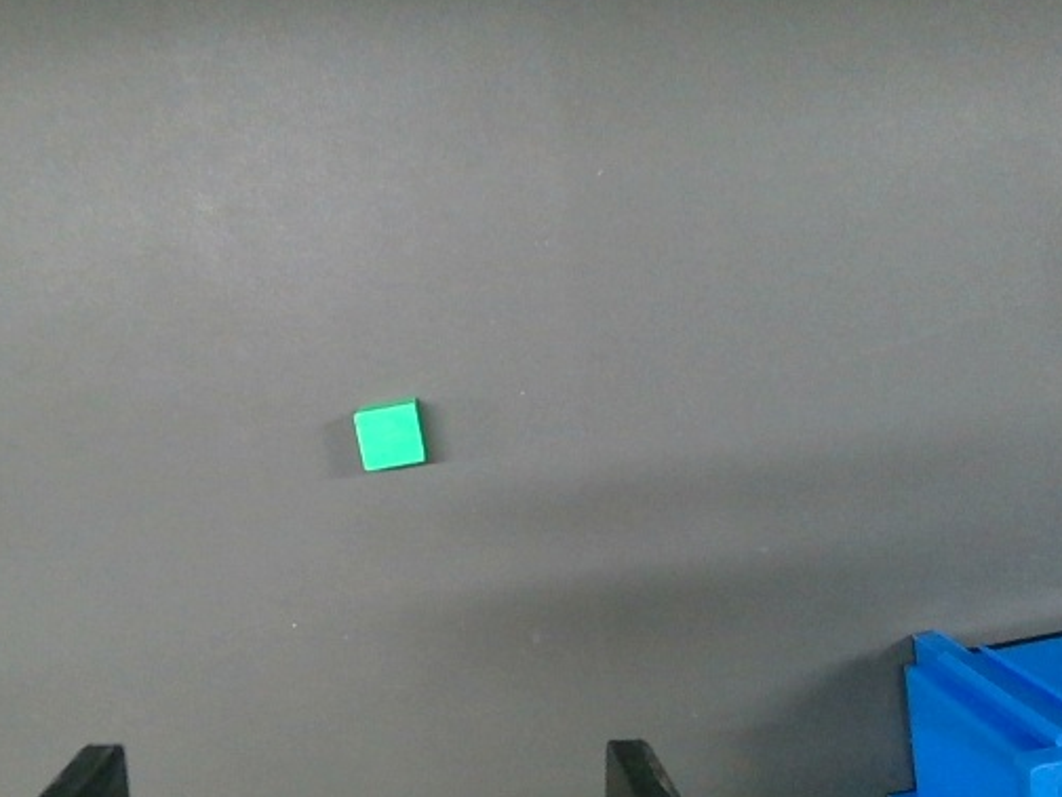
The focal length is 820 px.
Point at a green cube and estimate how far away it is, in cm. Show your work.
Position in the image: (388, 435)
Edges: (384, 405), (394, 466)
Apparent span = √((394 - 384)² + (466 - 405)²) = 62 px
Real span ≈ 3.6 cm
Distance from the camera = focal length · real span / apparent span = 820 · 3.6 / 62 = 47.6 cm
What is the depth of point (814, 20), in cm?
46.2
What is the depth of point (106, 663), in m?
0.549
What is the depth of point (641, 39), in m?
0.466
